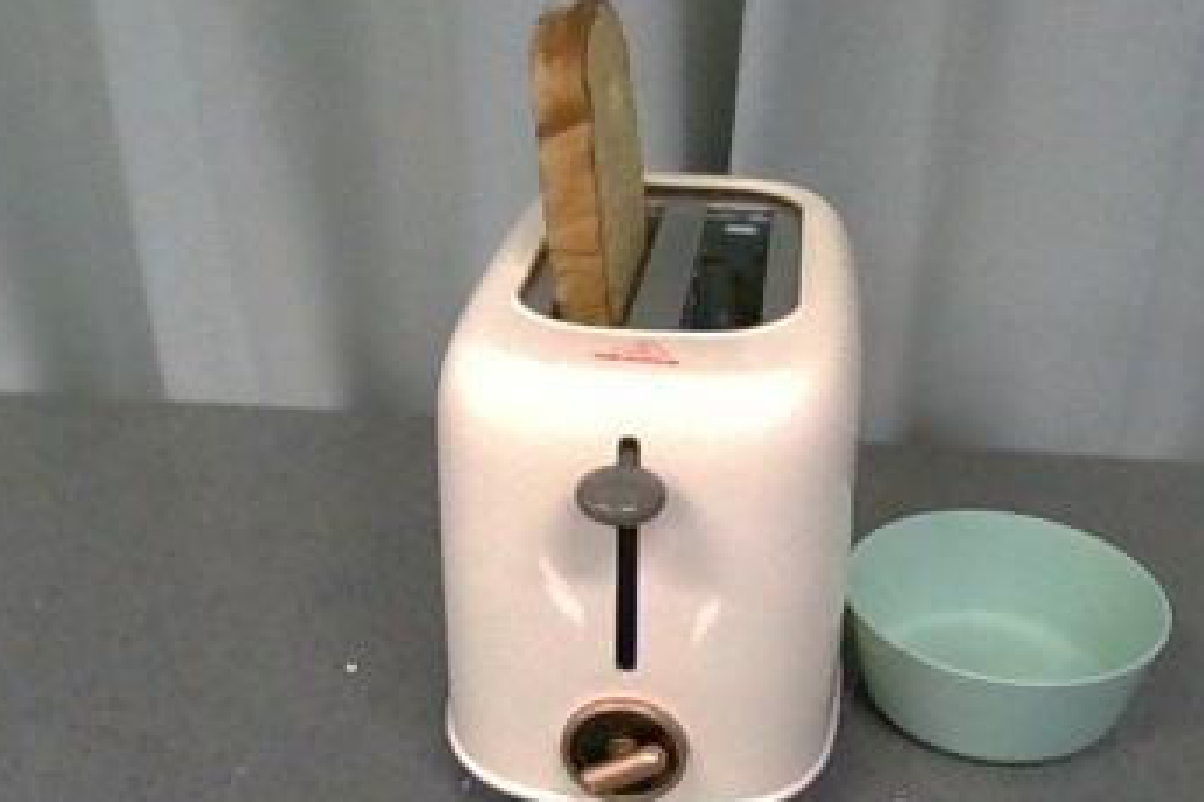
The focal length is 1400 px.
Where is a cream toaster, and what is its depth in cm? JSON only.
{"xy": [645, 478], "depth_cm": 37.4}
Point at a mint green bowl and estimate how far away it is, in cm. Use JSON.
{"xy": [1013, 635], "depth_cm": 57.0}
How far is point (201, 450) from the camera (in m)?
0.722
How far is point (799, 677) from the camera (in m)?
0.438
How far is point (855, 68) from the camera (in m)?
0.629
